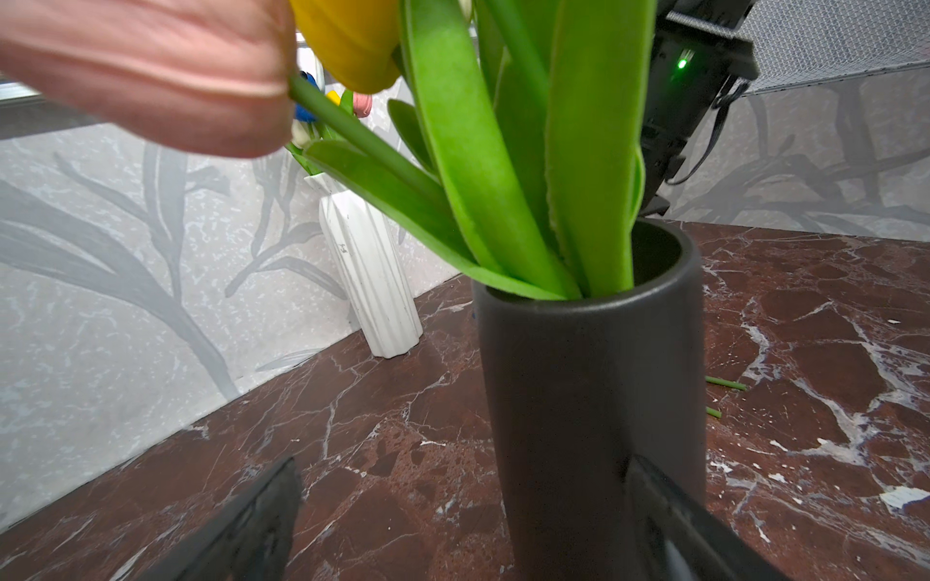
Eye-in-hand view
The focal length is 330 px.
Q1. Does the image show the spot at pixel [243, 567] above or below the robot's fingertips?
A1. below

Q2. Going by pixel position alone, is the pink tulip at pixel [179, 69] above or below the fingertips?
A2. above

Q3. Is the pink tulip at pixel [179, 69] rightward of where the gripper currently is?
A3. no

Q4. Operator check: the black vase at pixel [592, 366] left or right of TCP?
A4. right

